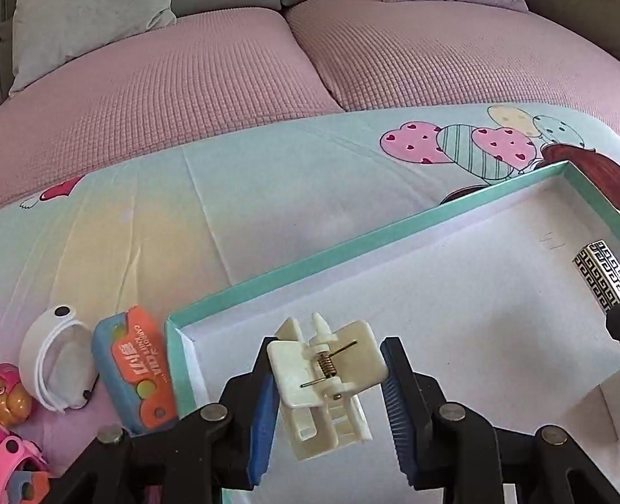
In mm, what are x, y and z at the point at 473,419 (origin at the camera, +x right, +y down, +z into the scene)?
(38, 40, 69)

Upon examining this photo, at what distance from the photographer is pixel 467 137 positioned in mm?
266

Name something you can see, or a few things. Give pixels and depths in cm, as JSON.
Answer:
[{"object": "cartoon-print cloth", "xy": [273, 186], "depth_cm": 24.3}, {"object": "sofa", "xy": [216, 39], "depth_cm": 46.5}, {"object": "white clip", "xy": [324, 378], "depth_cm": 10.6}, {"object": "tray", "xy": [306, 265], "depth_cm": 17.3}]

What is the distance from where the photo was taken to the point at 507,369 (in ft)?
0.508

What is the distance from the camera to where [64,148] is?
0.325m

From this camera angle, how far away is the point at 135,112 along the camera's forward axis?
0.344 meters

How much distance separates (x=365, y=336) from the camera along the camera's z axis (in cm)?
11.1

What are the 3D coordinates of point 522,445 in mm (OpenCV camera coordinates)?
(50, 46, 62)

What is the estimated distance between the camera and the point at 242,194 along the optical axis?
24.0 cm

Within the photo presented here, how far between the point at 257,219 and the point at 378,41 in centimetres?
35.6

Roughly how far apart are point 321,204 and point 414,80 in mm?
247

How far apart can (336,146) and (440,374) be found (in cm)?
18.6

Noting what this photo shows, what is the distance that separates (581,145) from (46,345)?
45.1cm

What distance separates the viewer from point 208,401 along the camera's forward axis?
0.157 metres

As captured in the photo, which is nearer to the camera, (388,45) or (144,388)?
(144,388)

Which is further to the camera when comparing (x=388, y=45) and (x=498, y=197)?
(x=388, y=45)

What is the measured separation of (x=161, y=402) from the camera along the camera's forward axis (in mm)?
142

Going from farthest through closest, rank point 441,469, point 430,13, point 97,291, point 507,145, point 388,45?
point 430,13, point 388,45, point 507,145, point 97,291, point 441,469
